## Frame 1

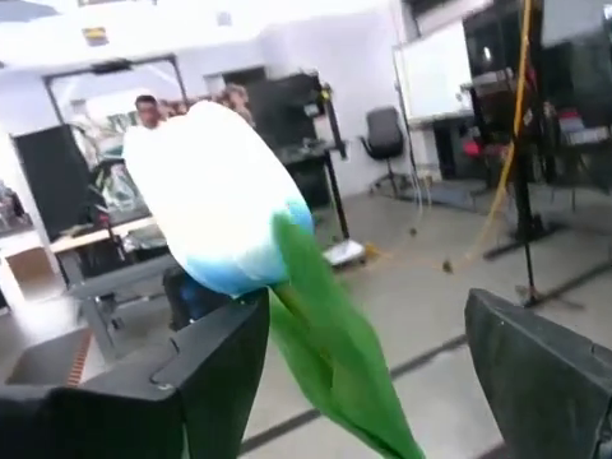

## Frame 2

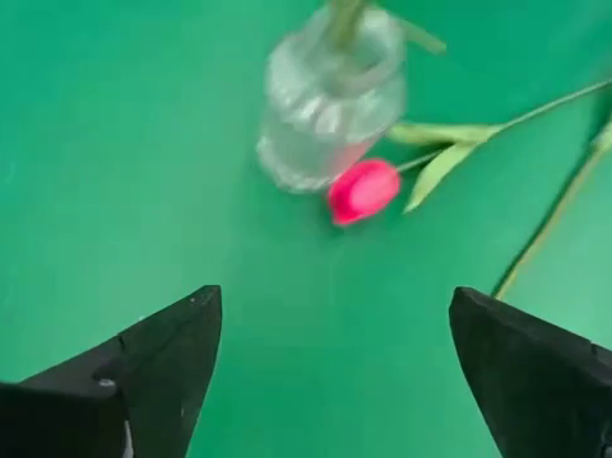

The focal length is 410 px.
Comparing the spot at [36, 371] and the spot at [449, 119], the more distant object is the spot at [449, 119].
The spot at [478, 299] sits 0.10 m from the camera.
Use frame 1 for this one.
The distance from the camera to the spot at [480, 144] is 2.42 m.
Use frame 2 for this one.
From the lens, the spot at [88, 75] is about 0.25 m away.
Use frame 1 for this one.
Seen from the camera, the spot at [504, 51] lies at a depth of 3.68 m.
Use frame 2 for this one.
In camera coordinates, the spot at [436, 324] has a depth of 0.26 m.
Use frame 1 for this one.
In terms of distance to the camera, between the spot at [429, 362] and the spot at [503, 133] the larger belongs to the spot at [503, 133].
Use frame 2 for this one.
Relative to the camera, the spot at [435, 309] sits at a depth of 0.26 m.
